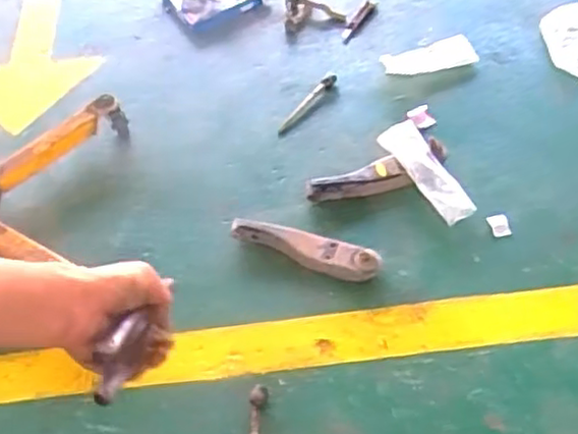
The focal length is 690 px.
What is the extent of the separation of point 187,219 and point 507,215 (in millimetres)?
752

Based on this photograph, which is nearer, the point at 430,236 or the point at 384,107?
the point at 430,236

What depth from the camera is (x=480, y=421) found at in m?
1.30

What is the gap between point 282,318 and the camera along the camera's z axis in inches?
59.89

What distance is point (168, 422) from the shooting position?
4.525 feet

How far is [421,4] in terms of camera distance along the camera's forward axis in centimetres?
202.9

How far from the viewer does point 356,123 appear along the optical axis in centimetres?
178.1

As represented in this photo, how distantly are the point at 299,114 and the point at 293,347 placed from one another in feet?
2.16

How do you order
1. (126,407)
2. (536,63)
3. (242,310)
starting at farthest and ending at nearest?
(536,63) → (242,310) → (126,407)

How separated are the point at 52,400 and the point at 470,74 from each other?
51.23 inches

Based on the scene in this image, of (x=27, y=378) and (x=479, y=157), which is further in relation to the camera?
(x=479, y=157)

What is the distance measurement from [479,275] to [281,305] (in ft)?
1.44

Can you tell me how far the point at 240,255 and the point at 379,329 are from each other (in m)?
0.36

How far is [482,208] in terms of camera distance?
1.60 metres

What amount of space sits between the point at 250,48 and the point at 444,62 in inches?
21.15

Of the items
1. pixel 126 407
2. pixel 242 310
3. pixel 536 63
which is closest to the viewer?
pixel 126 407

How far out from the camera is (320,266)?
5.049 ft

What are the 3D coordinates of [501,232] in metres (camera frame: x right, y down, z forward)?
(0.480, 0.036, 1.560)

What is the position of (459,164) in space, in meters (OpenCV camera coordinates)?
(0.417, -0.128, 1.697)

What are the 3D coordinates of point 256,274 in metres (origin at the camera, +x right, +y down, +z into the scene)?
(-0.072, 0.130, 1.565)

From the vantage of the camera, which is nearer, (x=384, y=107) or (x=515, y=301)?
(x=515, y=301)

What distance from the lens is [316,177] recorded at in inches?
66.01

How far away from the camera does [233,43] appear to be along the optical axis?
2.01m
